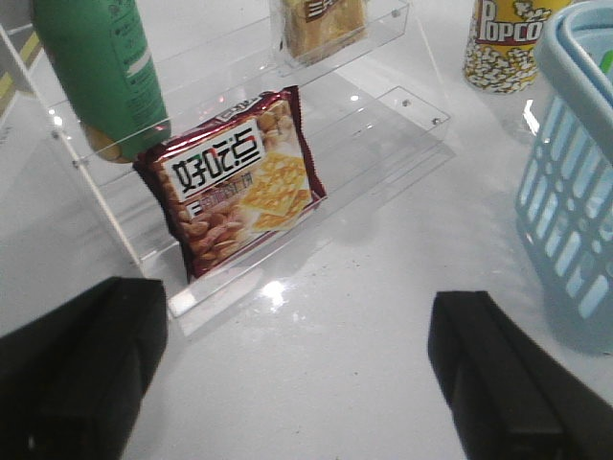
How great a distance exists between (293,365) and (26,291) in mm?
248

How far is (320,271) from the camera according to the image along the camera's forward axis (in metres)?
0.422

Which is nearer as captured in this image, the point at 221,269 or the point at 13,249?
the point at 221,269

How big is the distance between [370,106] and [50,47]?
1.200ft

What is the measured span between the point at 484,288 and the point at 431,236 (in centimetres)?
6.7

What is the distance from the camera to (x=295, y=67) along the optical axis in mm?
416

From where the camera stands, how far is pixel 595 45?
0.353 metres

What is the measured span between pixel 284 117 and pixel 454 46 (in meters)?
0.379

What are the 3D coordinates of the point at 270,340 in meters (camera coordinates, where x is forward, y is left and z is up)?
(0.381, 0.030, -0.107)

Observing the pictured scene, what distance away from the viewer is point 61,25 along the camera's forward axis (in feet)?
0.948

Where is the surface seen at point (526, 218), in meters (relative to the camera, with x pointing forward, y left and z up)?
(0.424, -0.196, -0.009)

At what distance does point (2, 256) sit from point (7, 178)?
0.110m

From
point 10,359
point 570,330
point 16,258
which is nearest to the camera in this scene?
point 10,359

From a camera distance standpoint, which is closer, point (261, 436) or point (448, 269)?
point (261, 436)

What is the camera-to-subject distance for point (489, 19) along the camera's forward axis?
52.0 centimetres

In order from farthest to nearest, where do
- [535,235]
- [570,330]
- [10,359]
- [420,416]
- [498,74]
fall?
1. [498,74]
2. [535,235]
3. [570,330]
4. [420,416]
5. [10,359]

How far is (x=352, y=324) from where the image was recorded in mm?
388

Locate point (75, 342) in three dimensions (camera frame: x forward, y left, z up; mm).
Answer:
(84, 41, -24)

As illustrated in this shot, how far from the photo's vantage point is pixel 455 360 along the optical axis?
0.093m

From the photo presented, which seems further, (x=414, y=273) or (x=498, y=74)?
(x=498, y=74)

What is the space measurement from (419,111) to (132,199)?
1.122 feet

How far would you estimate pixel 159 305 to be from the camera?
10.4cm

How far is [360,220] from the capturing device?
45.9 cm
